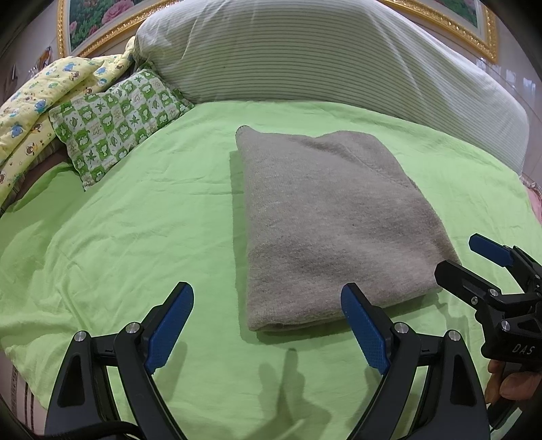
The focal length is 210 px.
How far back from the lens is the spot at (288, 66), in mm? about 376 millimeters
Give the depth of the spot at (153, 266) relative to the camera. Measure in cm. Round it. about 22 centimeters
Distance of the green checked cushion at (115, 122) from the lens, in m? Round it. about 0.36 meters
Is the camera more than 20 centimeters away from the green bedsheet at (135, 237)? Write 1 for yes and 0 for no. 1
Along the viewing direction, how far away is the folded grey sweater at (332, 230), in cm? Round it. about 17 centimeters
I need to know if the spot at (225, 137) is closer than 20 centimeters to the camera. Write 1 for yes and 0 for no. 0
